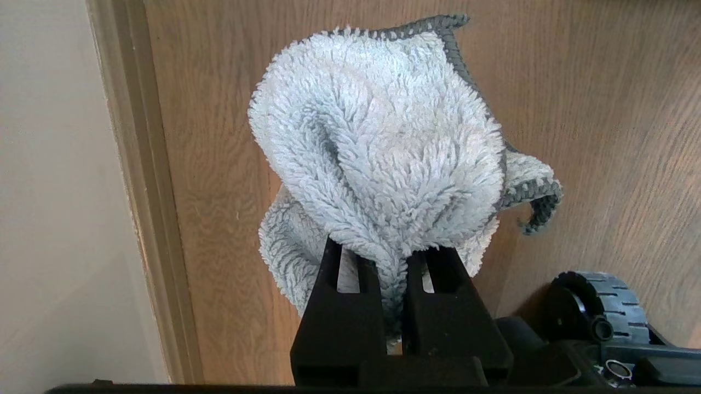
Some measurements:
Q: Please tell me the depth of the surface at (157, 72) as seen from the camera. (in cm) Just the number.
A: 43.3
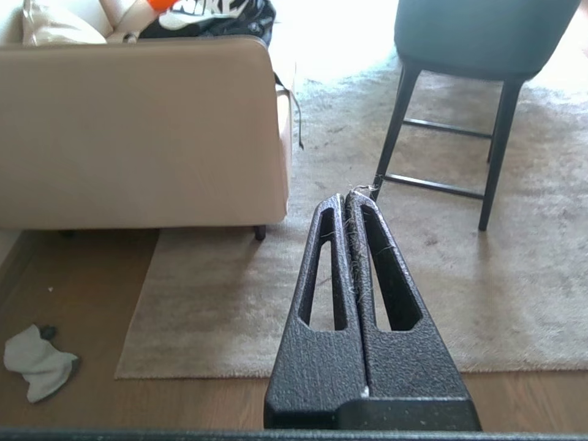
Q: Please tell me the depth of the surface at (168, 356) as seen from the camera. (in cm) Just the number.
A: 104.5
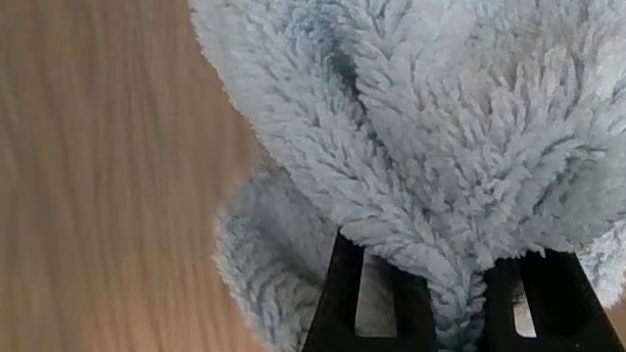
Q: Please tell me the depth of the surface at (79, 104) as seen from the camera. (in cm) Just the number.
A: 27.7
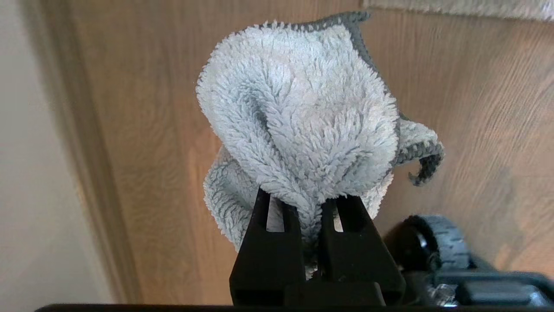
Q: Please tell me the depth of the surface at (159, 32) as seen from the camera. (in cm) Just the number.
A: 40.0
